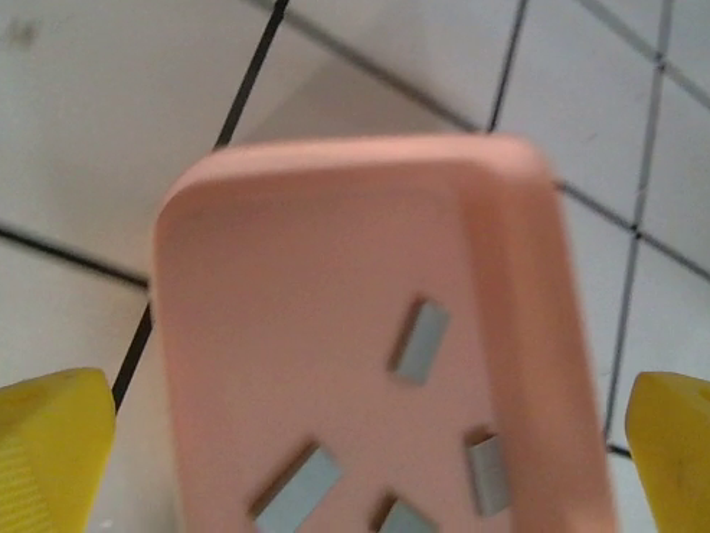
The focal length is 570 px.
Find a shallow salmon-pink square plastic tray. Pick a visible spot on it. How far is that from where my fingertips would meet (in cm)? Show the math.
Where the fingertips would meet: pixel (370, 398), depth ~ 9.4 cm
Shallow salmon-pink square plastic tray: pixel (321, 260), depth ~ 18.7 cm
Ahead = object depth - fingertip depth = 18.7 - 9.4 = 9.3 cm
Right of the fingertips ~ -1.4 cm
Down from the fingertips ~ -1.1 cm
Distance = sqrt(ahead**2 + right**2 + down**2) = sqrt(9.3**2 + (-1.4)**2 + (-1.1)**2) = 9.5 cm
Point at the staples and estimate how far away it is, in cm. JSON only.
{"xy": [419, 339], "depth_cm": 19.9}
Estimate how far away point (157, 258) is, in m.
0.16
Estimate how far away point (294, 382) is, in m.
0.18
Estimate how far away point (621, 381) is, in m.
0.26
